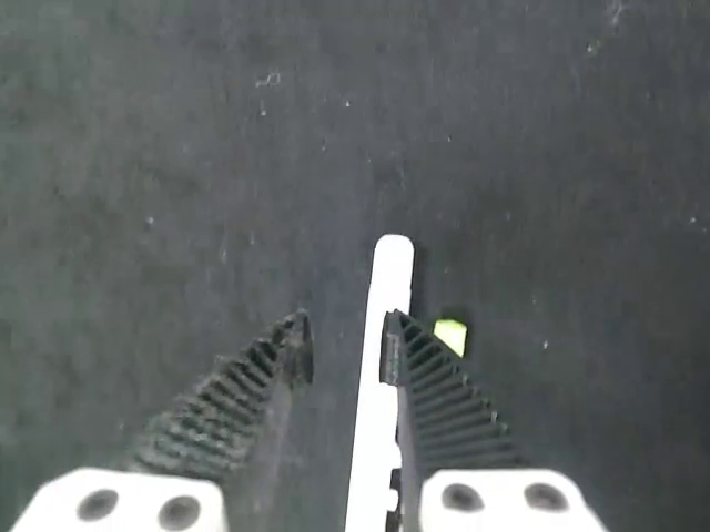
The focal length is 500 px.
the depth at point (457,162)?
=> Approximately 147 mm.
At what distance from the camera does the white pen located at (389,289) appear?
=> Roughly 150 mm.
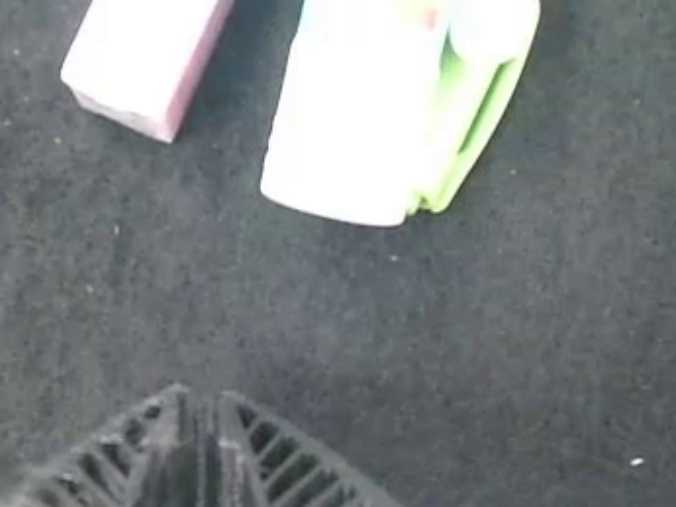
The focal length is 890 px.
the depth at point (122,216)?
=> Approximately 145 mm.
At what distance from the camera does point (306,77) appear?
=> Roughly 131 mm.
